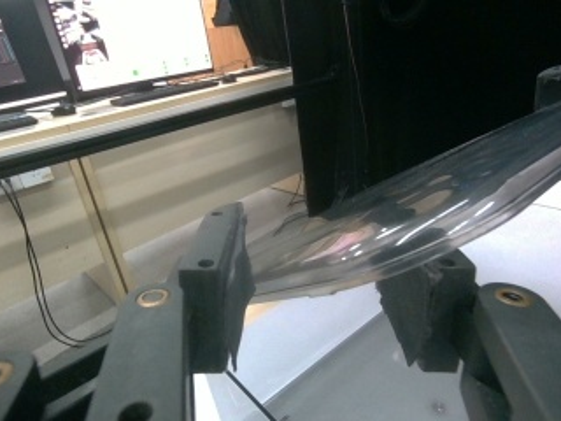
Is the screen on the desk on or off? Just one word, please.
On

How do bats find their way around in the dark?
Many bats use echolocation, making high-pitched calls and listening for the echoes.

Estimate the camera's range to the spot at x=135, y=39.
1.51 m

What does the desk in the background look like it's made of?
It looks like it's made of light-coloured wood or a wood-like board.

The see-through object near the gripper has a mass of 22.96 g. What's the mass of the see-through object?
22.96 g

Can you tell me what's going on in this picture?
Dark gripper jaws are seen close up near a shiny see-through curved object, with a desk holding screens in the background.

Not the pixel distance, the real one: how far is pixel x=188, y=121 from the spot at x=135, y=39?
0.73 m

